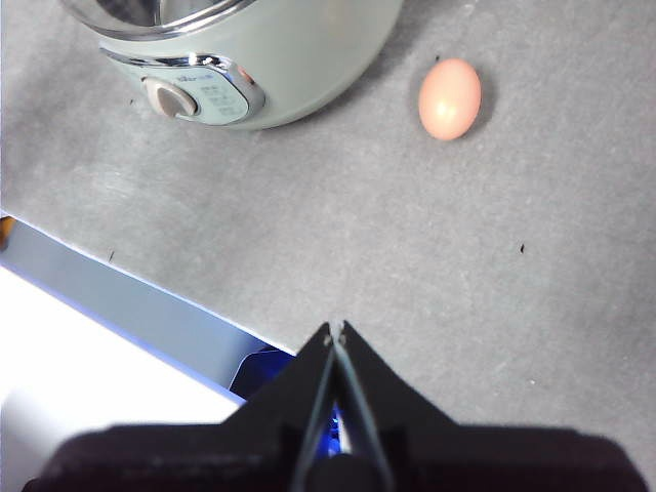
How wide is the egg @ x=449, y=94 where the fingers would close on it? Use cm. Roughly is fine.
I'd estimate 4cm.
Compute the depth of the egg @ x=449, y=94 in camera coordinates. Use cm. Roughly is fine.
32cm from the camera.
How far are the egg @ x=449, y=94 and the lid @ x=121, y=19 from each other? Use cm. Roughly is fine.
~23cm
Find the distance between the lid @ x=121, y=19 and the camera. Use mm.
Estimated at 320mm.
